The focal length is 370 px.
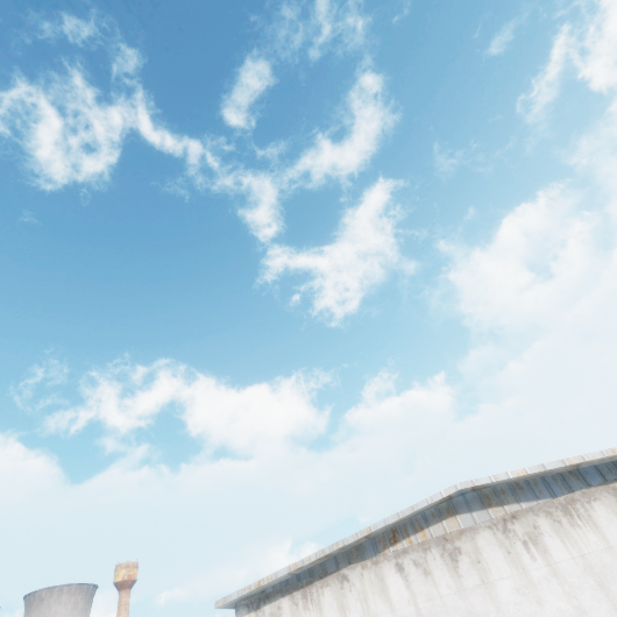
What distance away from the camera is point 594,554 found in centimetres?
1011

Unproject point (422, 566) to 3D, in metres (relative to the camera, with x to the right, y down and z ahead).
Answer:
(3.23, 7.50, 11.18)

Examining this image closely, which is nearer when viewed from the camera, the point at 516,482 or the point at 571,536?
the point at 571,536

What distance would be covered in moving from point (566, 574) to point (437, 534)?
3.09 metres

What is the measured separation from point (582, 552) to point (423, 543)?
12.9 feet

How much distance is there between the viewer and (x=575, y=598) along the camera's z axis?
9779 millimetres

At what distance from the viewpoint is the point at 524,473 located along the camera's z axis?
11102 millimetres

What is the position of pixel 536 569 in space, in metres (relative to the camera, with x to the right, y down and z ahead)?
(5.91, 6.87, 10.32)

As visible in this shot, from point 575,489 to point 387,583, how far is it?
5.97m

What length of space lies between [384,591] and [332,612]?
67.5 inches

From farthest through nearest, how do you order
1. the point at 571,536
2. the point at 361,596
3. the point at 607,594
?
the point at 361,596, the point at 571,536, the point at 607,594

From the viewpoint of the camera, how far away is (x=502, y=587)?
10.3 m

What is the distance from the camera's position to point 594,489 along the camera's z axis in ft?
35.6

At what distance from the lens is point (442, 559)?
1111 centimetres

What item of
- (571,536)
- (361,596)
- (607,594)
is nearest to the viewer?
(607,594)

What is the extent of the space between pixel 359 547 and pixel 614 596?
627 cm

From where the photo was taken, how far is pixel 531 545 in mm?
10631

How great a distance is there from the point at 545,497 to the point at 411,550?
4.10 m

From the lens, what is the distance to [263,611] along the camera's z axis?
11901mm

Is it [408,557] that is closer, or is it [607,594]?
[607,594]

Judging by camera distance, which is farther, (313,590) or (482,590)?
(313,590)

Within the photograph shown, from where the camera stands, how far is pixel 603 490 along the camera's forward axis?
10768 millimetres

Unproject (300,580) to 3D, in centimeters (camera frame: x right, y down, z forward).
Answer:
(-31, 871, 1204)
